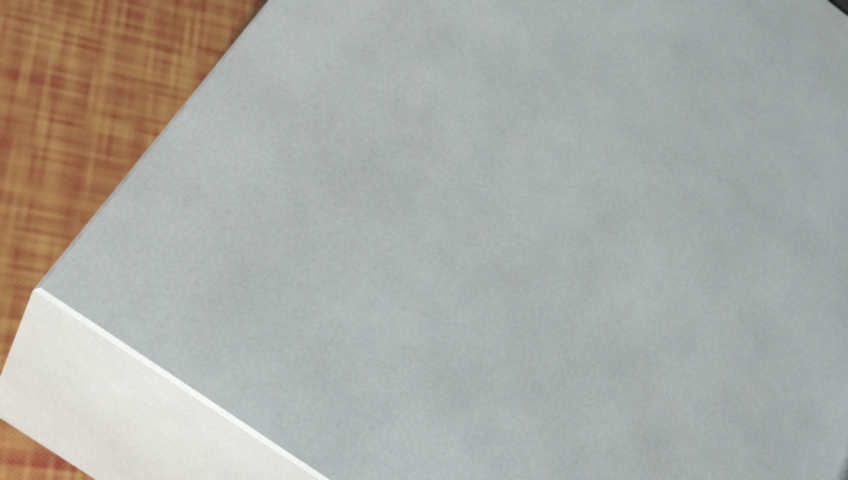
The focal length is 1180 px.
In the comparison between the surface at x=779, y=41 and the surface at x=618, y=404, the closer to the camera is the surface at x=618, y=404.
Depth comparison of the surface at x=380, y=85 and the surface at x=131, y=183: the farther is the surface at x=380, y=85.
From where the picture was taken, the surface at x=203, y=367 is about 21 centimeters away.
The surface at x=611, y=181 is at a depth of 27 centimeters.
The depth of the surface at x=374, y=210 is 24 centimeters.
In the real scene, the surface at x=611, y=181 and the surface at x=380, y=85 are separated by 6 centimeters, point to point.
